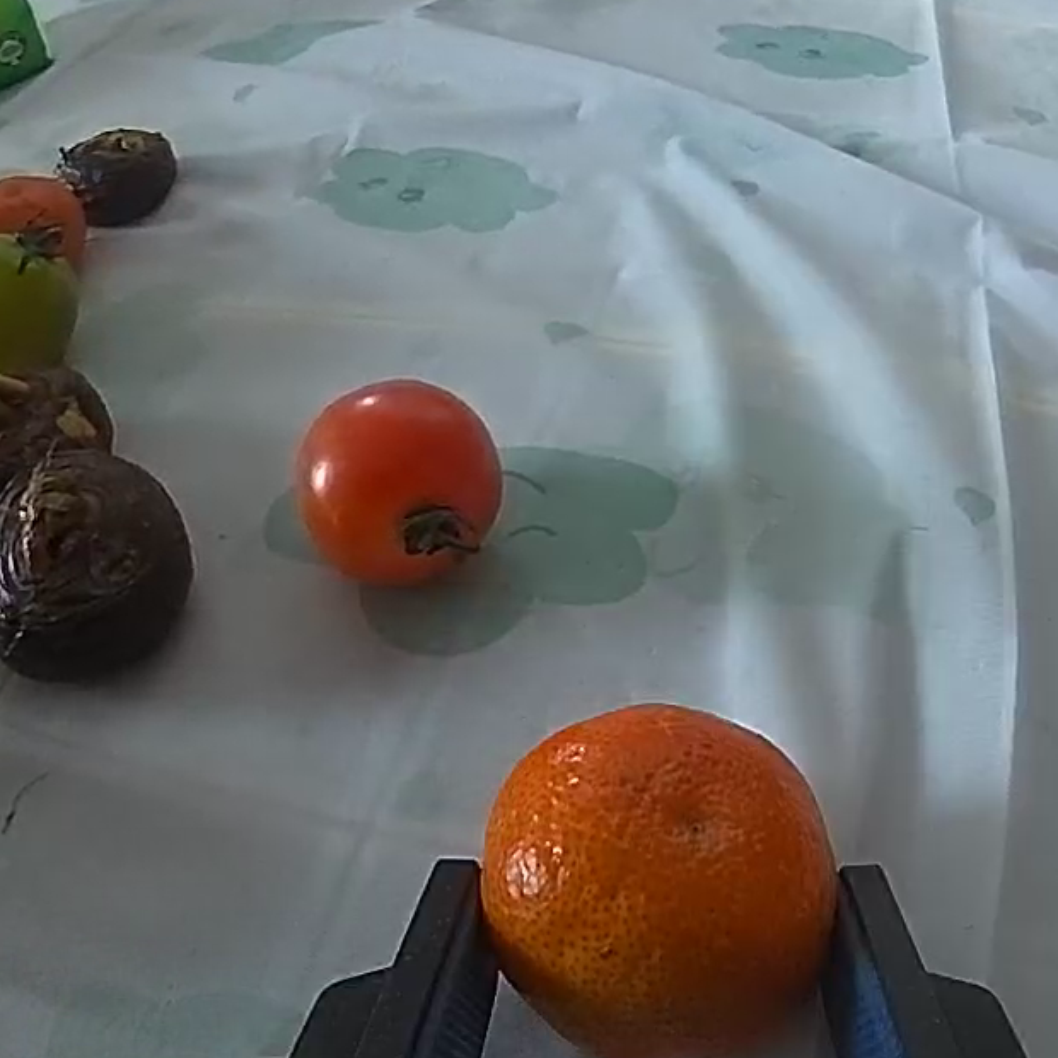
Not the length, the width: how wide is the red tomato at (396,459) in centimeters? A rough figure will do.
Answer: 3cm
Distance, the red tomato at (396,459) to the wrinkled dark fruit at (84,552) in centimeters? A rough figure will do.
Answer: 5cm
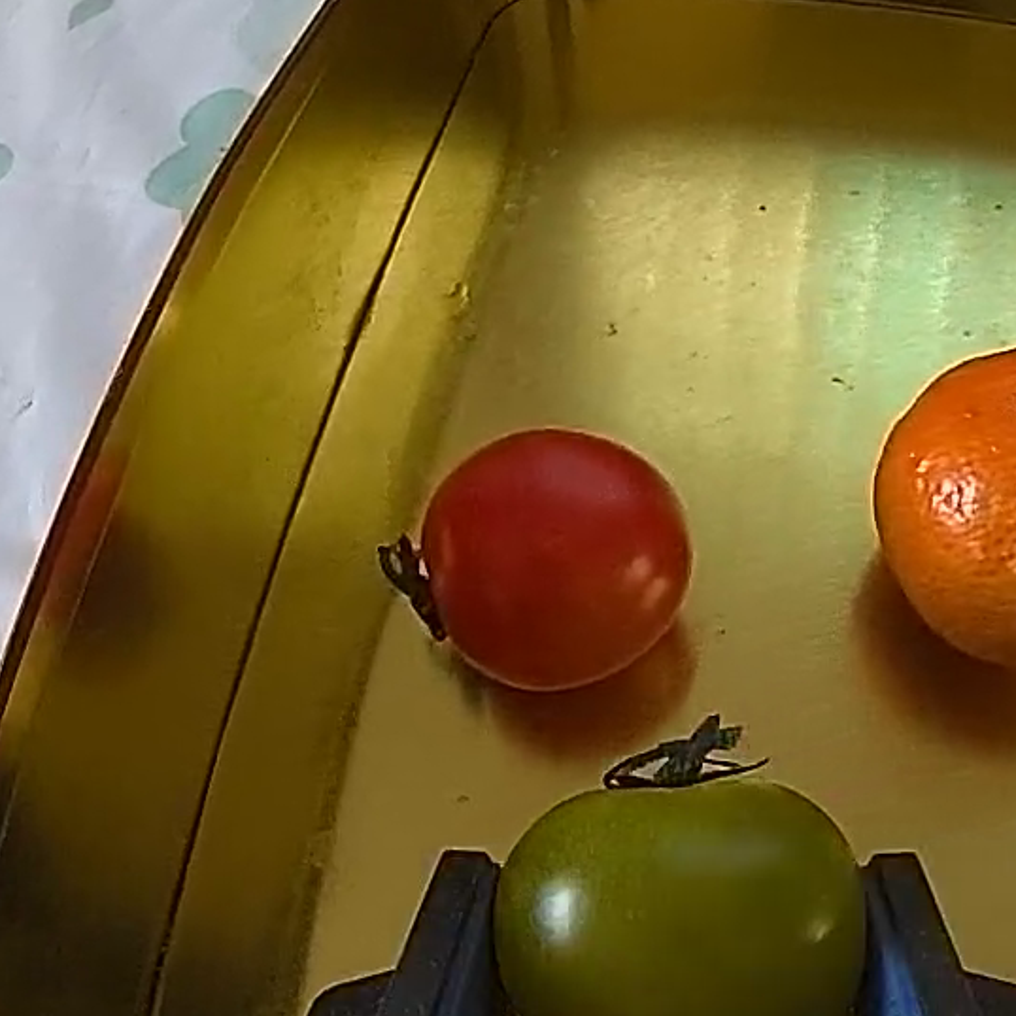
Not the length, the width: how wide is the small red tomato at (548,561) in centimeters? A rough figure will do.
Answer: 3cm
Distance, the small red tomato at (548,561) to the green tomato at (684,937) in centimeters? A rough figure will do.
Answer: 5cm
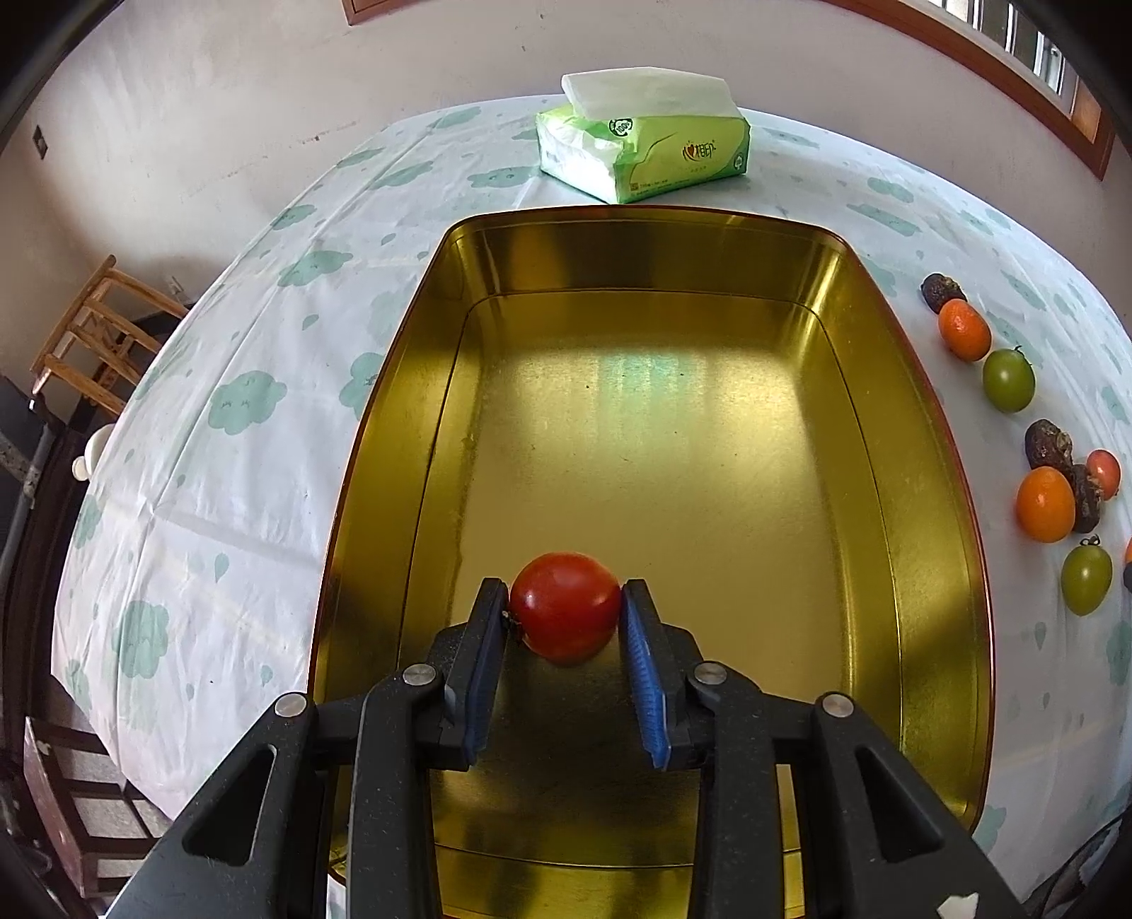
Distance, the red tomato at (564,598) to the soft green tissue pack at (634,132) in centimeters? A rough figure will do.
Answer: 26cm
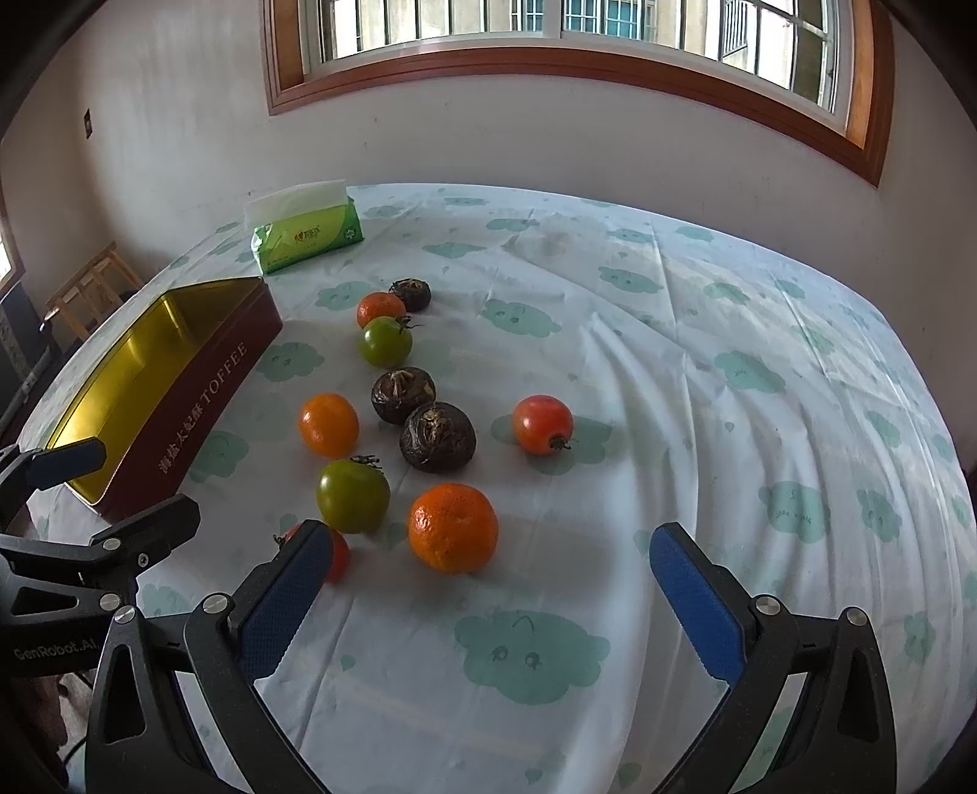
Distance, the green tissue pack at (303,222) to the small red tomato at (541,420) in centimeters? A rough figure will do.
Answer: 37cm
